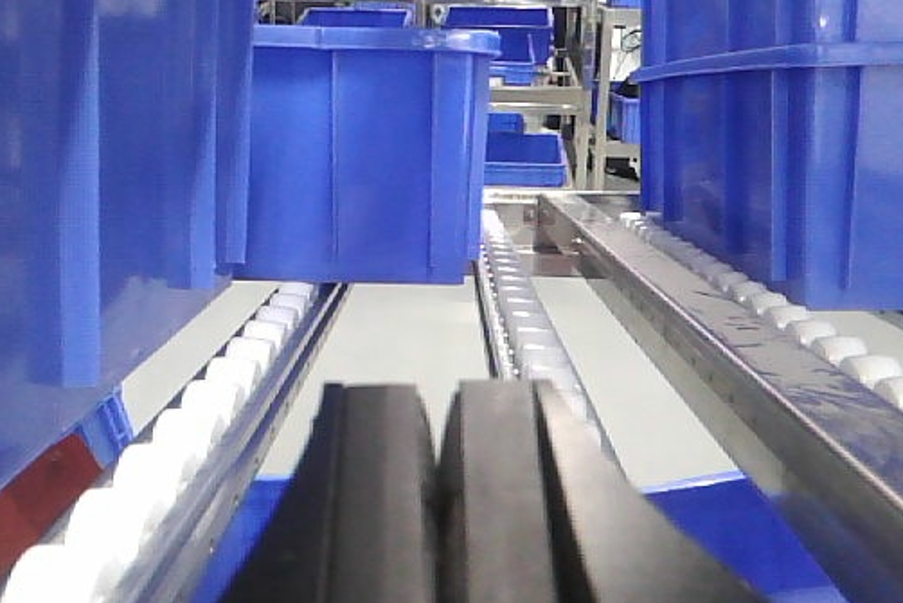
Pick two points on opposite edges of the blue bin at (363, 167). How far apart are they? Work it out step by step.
True size ≈ 16.6 cm
Opposite edges: (352, 279), (377, 30)
Size in the image = √((377 - 352)² + (279 - 30)²) = 250 px
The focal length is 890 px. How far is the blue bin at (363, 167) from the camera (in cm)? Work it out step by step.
Distance = focal length · true size / size in the image = 890 · 16.6 / 250 = 59.1 cm
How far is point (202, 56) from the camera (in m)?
0.41
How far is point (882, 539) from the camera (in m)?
0.26
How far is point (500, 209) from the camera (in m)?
1.00
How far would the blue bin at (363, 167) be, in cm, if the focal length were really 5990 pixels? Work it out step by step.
Distance = focal length · true size / size in the image = 5990 · 16.6 / 250 = 397.7 cm
